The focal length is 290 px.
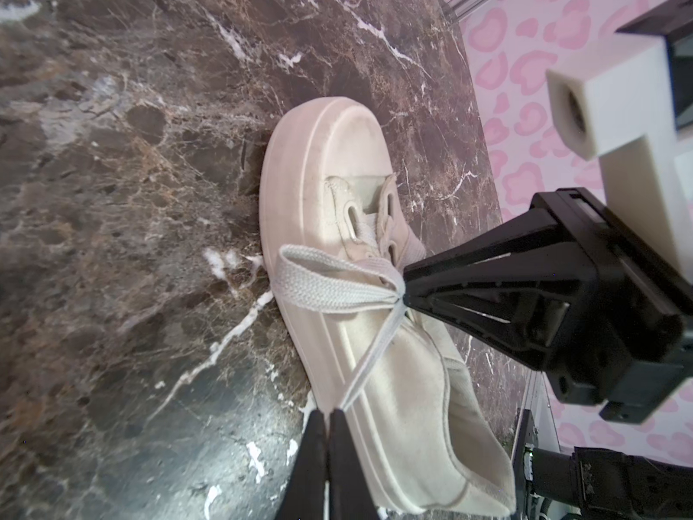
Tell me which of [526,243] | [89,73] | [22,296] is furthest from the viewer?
[526,243]

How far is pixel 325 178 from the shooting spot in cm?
15.3

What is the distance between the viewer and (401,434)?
0.521 ft

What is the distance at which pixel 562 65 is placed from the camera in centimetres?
11.7

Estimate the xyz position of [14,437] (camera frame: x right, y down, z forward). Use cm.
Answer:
(-10.6, 5.3, 8.4)

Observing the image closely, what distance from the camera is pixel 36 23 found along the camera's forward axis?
101 mm

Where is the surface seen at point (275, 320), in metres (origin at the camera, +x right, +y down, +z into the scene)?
(-0.042, 0.033, 0.168)

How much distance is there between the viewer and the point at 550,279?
133mm

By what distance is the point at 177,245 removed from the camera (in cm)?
13.0

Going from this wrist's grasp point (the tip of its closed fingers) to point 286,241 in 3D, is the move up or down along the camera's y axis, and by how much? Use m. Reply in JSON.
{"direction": "up", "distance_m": 0.060}

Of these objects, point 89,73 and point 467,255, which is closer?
point 89,73

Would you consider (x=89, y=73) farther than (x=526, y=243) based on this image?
No

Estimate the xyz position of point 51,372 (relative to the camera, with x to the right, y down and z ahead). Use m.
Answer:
(-0.102, 0.036, 0.093)

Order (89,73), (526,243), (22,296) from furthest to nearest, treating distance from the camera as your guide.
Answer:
(526,243), (89,73), (22,296)

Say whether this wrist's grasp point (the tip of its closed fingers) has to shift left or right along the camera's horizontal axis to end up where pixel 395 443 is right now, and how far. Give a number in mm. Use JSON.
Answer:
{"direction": "right", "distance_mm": 34}

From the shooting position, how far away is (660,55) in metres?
0.094

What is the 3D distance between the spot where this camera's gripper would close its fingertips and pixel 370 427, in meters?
0.079

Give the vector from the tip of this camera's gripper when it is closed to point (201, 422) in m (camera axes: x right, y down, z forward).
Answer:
(-0.059, 0.019, 0.035)

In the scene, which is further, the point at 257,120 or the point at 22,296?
the point at 257,120

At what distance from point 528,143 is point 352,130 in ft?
2.095

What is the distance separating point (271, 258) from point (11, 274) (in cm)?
9.9

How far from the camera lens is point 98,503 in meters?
0.098

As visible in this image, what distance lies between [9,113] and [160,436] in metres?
0.126

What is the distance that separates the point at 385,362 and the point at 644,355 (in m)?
0.103

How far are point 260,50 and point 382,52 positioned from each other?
18.8 centimetres

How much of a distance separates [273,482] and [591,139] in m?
0.201

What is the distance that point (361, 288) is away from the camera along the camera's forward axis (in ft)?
0.479
